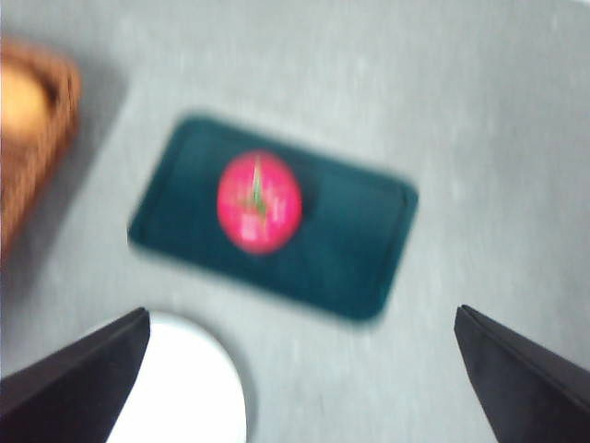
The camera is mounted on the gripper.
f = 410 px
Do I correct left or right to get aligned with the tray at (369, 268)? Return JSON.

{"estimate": "right"}

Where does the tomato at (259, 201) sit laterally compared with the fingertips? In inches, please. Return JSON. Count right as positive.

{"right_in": -1.5}

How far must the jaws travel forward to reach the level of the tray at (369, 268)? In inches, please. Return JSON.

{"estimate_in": 10.3}

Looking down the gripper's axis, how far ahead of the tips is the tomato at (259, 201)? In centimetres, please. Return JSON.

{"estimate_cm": 23.1}

